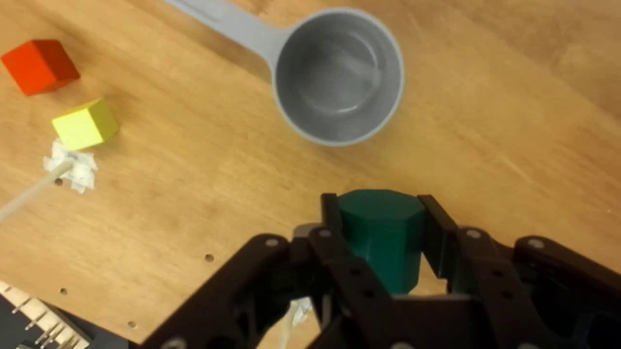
Determine whether the yellow block at column 85, row 126 or point column 97, row 179 is closer to the camera.
The yellow block at column 85, row 126 is in front.

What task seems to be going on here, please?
Picking up or placing an object with a gripper

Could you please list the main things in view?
Grey scoop, red block, yellow block, green object, black gripper, wooden surface

Tell me the distance from the viewpoint to point column 417, row 163. No need to be exact.
Estimated at 0.31 m.

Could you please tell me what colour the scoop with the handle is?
The scoop is grey.

The dark green block at column 385, row 242 is how far from the camera? No need to be exact.
That's 0.14 m.

Please report the distance between the lens and the orange-red block at column 36, row 68. No need to be exact.
Around 0.27 m.

